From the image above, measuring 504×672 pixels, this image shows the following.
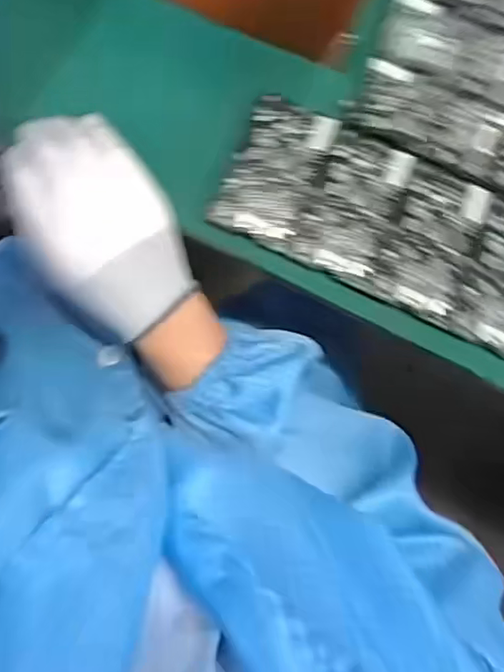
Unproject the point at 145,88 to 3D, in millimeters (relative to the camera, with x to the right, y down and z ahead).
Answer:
(-71, -168, 345)

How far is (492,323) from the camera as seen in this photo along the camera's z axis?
401 millimetres

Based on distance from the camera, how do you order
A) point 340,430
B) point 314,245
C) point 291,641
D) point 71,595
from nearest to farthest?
1. point 71,595
2. point 291,641
3. point 314,245
4. point 340,430

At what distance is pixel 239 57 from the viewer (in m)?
0.343

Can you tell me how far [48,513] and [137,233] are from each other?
19.6 centimetres

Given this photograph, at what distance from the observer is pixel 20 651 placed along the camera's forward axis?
0.159 meters

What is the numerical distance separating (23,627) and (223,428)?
0.215 metres

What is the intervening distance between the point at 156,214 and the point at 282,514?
0.620ft

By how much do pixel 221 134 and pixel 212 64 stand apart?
46 millimetres

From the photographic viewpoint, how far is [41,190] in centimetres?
32.3

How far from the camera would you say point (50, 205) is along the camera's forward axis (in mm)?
327

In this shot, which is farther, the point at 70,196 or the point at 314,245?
the point at 314,245

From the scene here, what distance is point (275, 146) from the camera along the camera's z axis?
368 mm

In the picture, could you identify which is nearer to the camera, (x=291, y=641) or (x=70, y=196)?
(x=291, y=641)

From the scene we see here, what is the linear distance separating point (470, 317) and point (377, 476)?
0.397 feet

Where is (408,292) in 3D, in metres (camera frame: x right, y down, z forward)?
(0.100, -0.033, 0.388)

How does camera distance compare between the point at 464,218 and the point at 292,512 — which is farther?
the point at 464,218

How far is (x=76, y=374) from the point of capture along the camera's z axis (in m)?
0.436

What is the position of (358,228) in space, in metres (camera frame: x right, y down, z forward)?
(0.069, -0.075, 0.380)

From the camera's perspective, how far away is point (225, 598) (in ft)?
0.786

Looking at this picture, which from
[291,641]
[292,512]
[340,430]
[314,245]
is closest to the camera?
[291,641]

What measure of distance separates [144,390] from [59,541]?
241 mm

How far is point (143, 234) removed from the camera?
352mm
